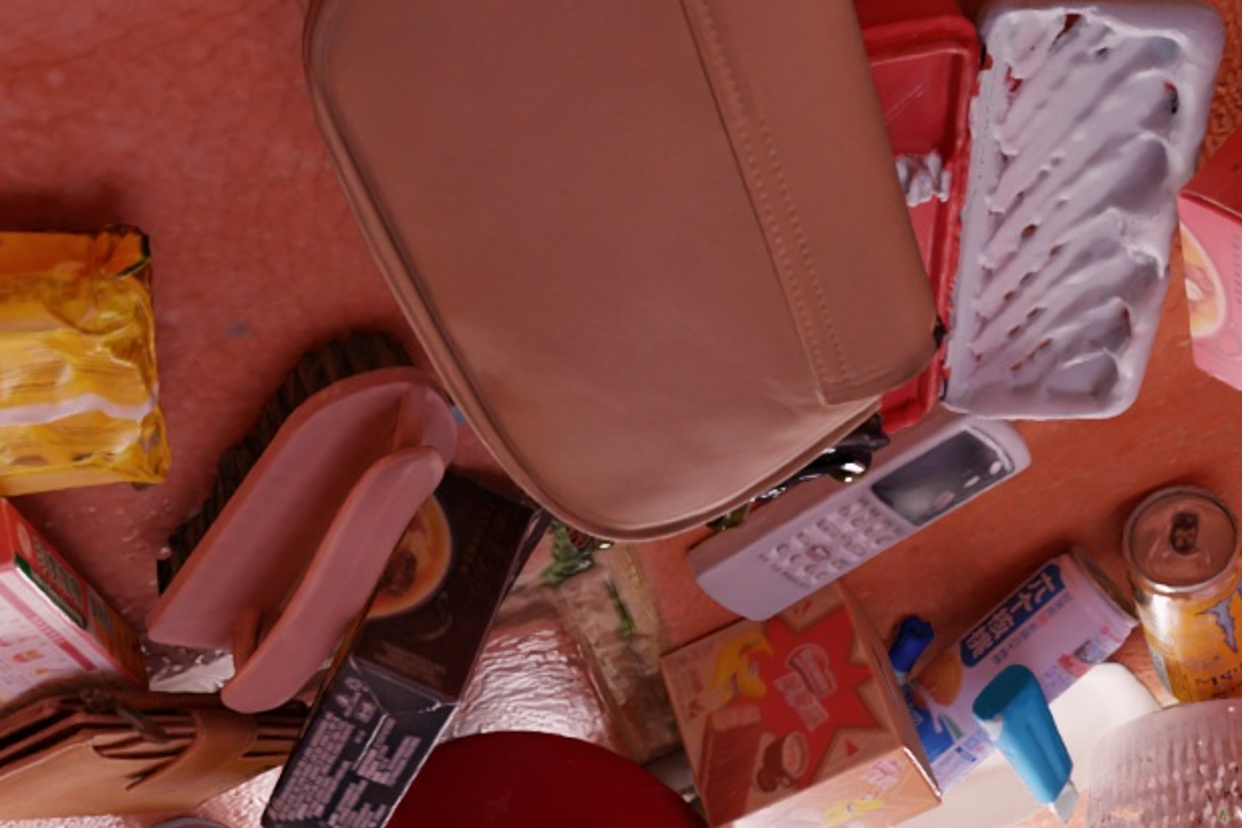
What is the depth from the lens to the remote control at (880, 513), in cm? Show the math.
Edge pixels: (707, 595), (1010, 422)
Actual span across the view ≈ 14.8 cm
Span in the image = sqrt((1010 - 707)^2 + (595 - 422)^2) = 349 px
Focal length ≈ 1850 px
Distance from the camera = focal length * actual span / span in the image = 1850 * 14.8 / 349 = 78.5 cm
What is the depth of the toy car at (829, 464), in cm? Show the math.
Edge pixels: (573, 550), (889, 439)
Actual span across the view ≈ 12.0 cm
Span in the image = sqrt((889 - 573)^2 + (550 - 439)^2) = 335 px
Distance from the camera = focal length * actual span / span in the image = 1850 * 12.0 / 335 = 66.3 cm
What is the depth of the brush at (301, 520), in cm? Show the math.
Edge pixels: (392, 335), (157, 688)
Actual span across the view ≈ 14.6 cm
Span in the image = sqrt((392 - 157)^2 + (688 - 335)^2) = 424 px
Distance from the camera = focal length * actual span / span in the image = 1850 * 14.6 / 424 = 63.7 cm
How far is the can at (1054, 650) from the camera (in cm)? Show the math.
Edge pixels: (919, 741), (1109, 581)
Actual span across the view ≈ 12.0 cm
Span in the image = sqrt((1109 - 919)^2 + (741 - 581)^2) = 248 px
Distance from the camera = focal length * actual span / span in the image = 1850 * 12.0 / 248 = 89.5 cm
